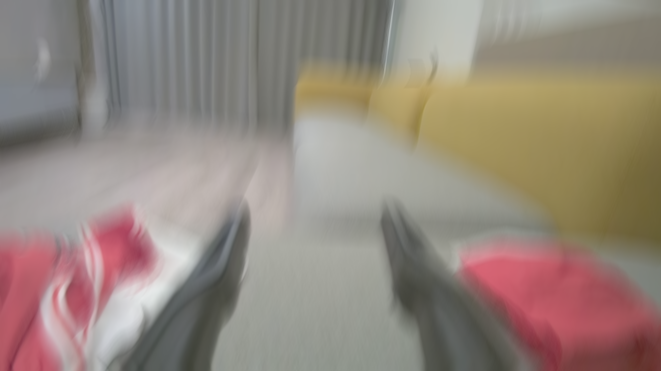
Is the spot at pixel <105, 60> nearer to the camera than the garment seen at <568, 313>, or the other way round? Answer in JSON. {"value": "garment seen at <568, 313>"}
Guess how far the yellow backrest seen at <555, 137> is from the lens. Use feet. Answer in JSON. {"value_ft": 2.8}
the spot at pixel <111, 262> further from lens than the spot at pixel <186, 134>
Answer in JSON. {"value": false}
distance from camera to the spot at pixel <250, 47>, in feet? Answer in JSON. {"value_ft": 11.2}
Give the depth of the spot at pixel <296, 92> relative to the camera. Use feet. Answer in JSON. {"value_ft": 9.5}
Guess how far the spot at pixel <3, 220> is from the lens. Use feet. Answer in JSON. {"value_ft": 3.7}
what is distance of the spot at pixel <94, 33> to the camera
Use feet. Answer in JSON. {"value_ft": 10.1}
